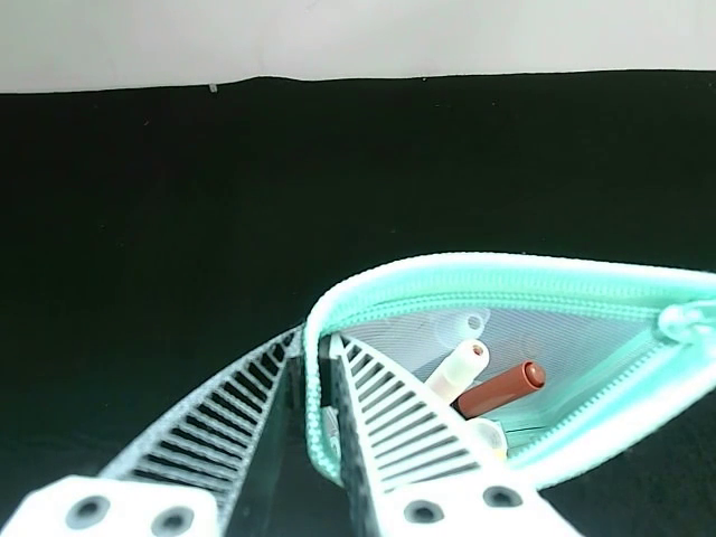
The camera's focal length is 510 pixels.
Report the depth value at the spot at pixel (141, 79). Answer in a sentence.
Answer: The range from the camera to the spot at pixel (141, 79) is 36 cm.
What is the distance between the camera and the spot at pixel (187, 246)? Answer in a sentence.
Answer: The estimated depth of the spot at pixel (187, 246) from the camera is 31 cm.
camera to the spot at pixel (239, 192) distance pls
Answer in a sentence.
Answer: Measured from the camera, the spot at pixel (239, 192) is 33 cm away.
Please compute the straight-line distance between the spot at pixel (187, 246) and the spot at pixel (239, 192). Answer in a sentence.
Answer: The segment joining the spot at pixel (187, 246) and the spot at pixel (239, 192) has a length of 5 cm.
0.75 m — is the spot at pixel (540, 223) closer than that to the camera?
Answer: Yes
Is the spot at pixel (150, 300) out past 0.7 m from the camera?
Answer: No
